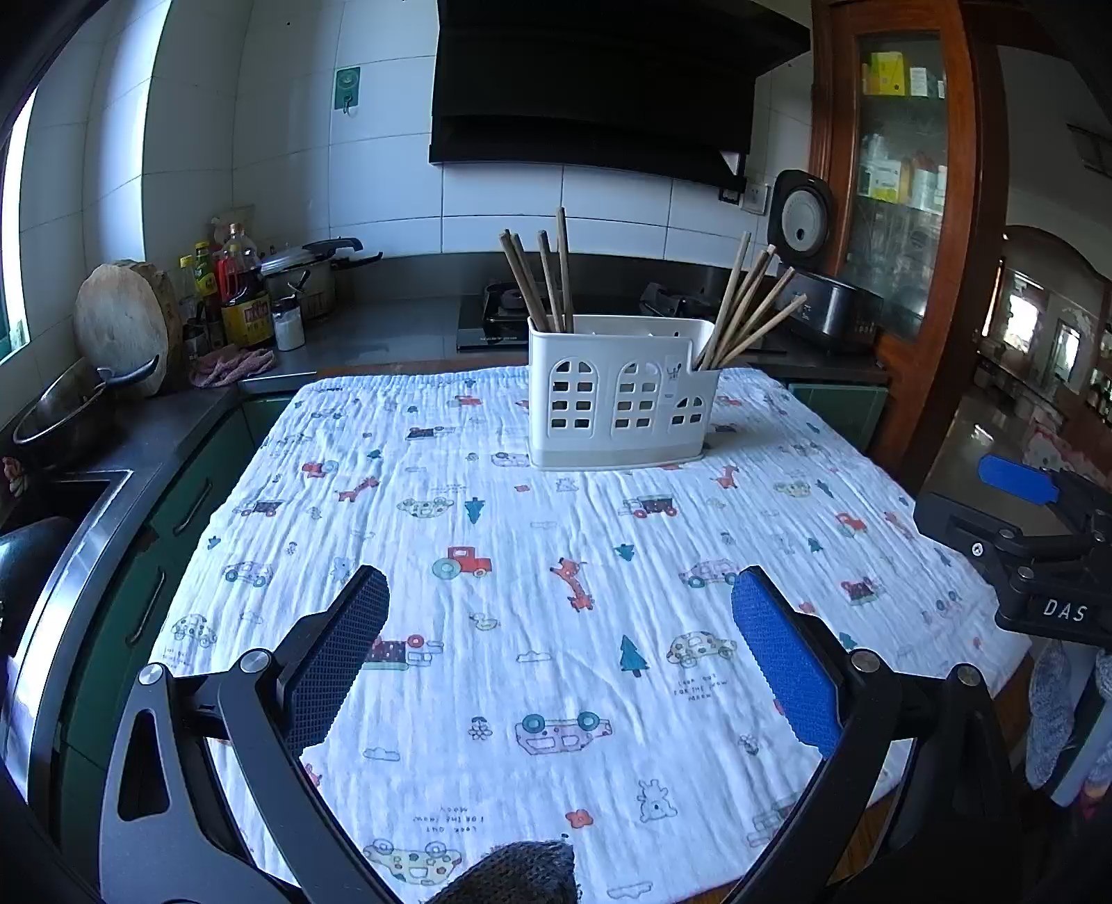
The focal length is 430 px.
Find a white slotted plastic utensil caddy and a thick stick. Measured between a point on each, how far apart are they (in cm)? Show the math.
White slotted plastic utensil caddy: at (616, 390), depth ~ 39.6 cm
Thick stick: at (704, 359), depth ~ 40.6 cm
Gap across the image ~ 9.8 cm
Depth gap = 40.6 - 39.6 = 1.0 cm
Straight-line distance = sqrt(gap across the image**2 + depth gap**2) = sqrt(9.8**2 + 1.0**2) = 9.9 cm
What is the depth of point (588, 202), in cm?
107.5
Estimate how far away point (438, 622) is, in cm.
27.2
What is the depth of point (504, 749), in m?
0.20
